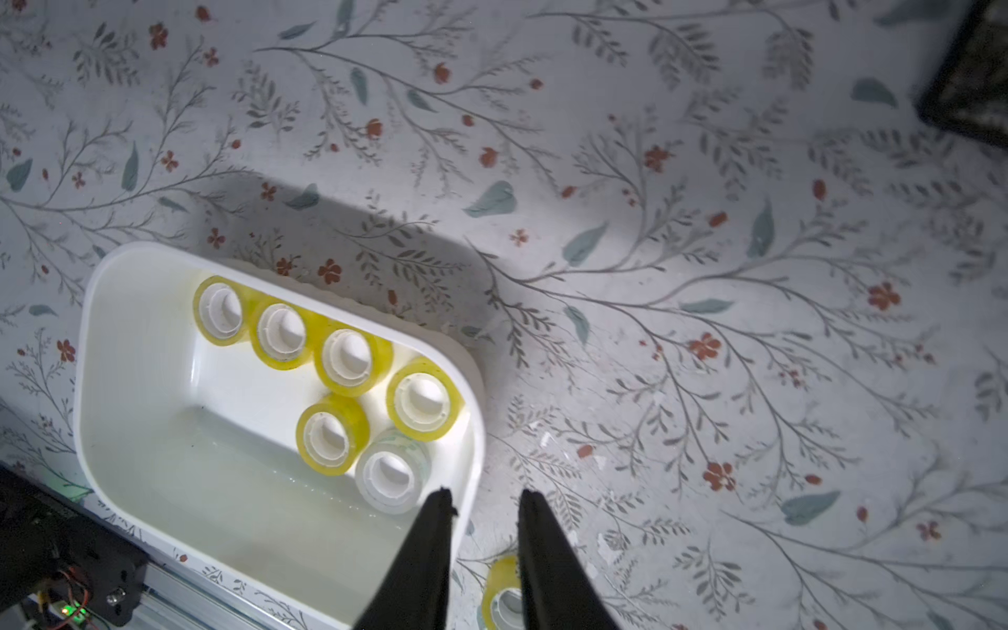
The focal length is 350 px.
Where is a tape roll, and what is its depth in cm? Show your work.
Position in the image: (394, 464)
Opposite edges: (359, 457), (423, 486)
Size in the image = √((423 - 359)² + (486 - 457)²) = 70 px
Real size ≈ 4.7 cm
Depth = focal length × real size / size in the image = 350 × 4.7 / 70 = 23.5 cm
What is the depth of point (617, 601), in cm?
23.6
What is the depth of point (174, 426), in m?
0.27
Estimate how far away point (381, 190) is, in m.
0.23
